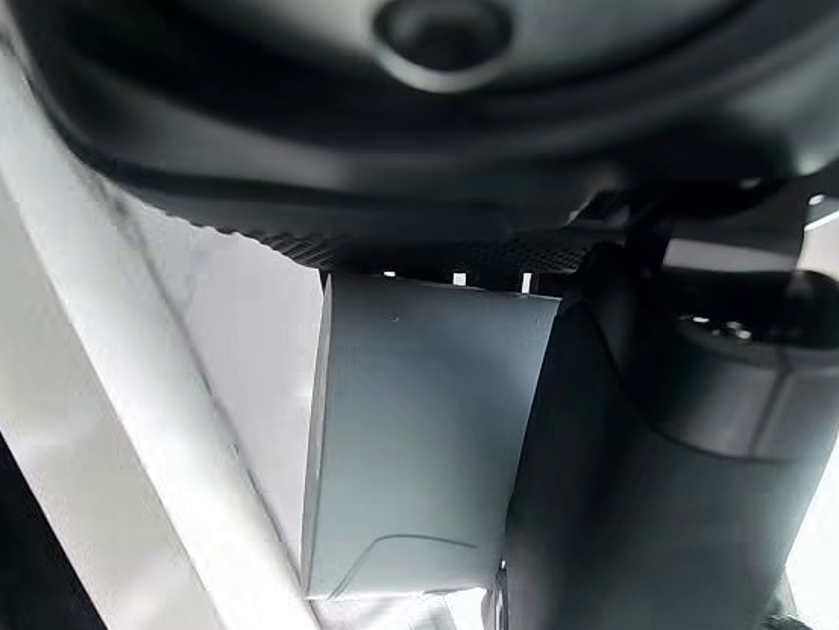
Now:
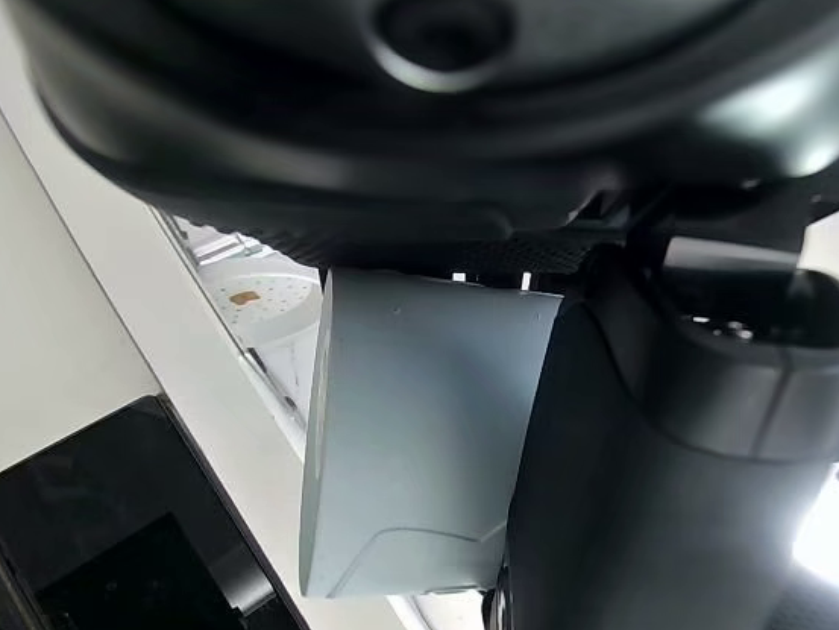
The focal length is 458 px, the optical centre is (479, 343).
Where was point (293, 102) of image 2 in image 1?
on the gripper
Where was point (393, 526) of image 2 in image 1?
moved
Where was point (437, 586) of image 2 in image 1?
moved
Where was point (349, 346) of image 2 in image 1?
moved
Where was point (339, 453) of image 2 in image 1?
moved
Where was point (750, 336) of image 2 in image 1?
on the gripper
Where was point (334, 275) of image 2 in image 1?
on the gripper
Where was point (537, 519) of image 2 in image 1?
on the gripper
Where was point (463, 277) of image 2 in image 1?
moved
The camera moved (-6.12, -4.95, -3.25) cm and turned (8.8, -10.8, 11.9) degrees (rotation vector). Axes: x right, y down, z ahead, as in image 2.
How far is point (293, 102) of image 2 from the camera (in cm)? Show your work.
In image 1: it moves with the camera, so can't triangulate
Estimated depth ≈ 4.8 cm
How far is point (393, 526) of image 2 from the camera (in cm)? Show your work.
In image 1: it moved, so can't triangulate
Estimated depth ≈ 9.2 cm
